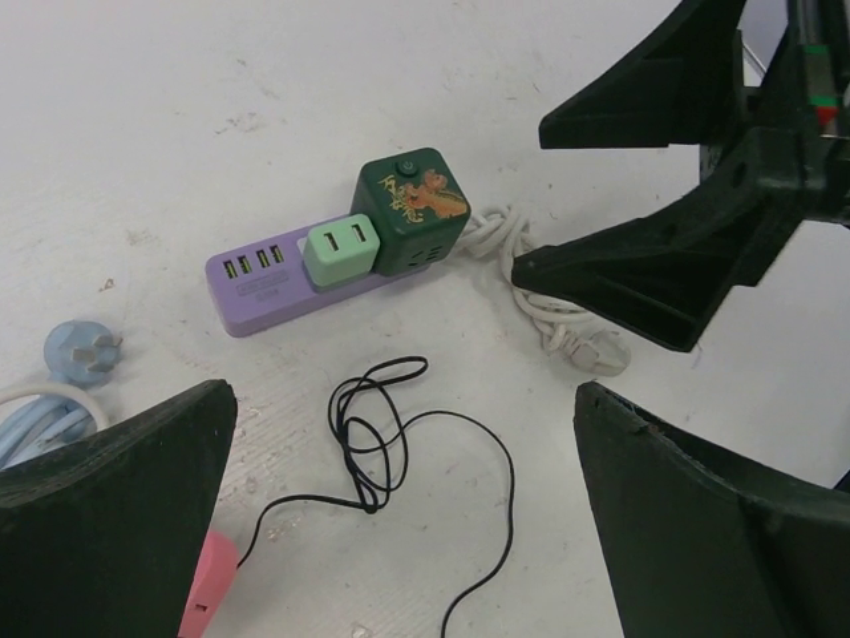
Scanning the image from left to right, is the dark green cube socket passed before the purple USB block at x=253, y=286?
no
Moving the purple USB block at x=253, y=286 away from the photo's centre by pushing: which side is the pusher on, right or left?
right
